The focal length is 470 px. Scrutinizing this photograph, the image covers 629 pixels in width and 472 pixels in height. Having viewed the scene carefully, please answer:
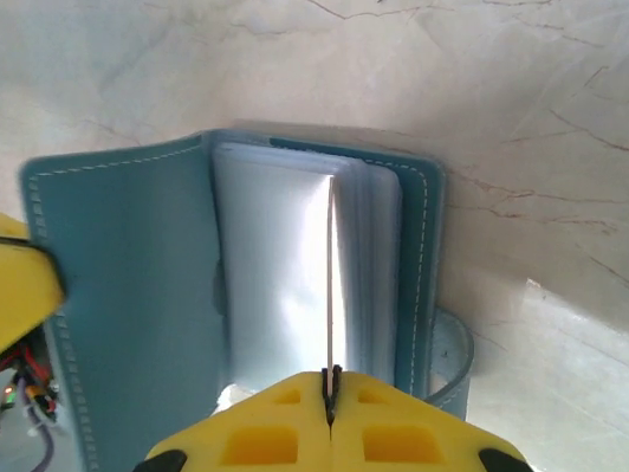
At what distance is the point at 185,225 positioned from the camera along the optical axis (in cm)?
14.7

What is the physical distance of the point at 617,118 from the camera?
90 mm

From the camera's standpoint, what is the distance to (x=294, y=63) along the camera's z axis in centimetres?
13.5

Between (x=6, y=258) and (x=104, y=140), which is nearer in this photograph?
(x=6, y=258)

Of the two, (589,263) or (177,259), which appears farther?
(177,259)

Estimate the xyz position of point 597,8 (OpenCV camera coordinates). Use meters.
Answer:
(0.054, -0.044, 0.086)

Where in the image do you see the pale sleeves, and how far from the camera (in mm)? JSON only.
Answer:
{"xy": [273, 276], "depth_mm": 147}

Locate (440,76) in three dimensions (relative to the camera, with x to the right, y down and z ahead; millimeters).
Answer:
(30, -38, 109)

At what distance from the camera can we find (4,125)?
0.951 feet

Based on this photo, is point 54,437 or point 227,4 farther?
point 54,437

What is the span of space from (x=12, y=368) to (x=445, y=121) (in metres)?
0.406

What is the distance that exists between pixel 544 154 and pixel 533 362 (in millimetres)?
53

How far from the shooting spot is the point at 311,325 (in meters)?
0.142

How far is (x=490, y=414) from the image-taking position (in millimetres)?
130

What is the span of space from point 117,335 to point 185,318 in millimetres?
26

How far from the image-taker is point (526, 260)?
0.110 meters

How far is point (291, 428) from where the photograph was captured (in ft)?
0.230

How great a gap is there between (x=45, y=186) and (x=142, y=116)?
3.57 inches
